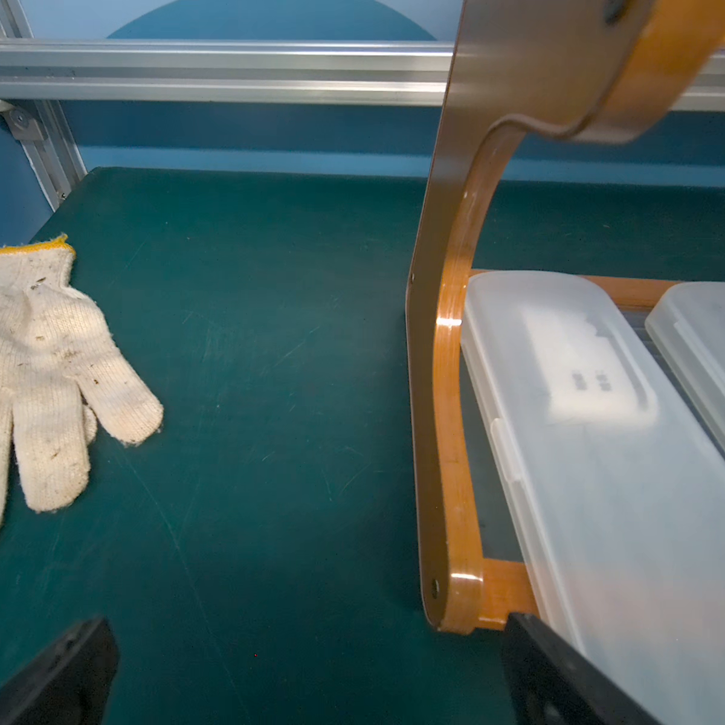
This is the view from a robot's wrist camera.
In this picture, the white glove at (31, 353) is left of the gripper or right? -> left
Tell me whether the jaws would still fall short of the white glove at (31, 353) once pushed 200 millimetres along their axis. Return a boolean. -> false
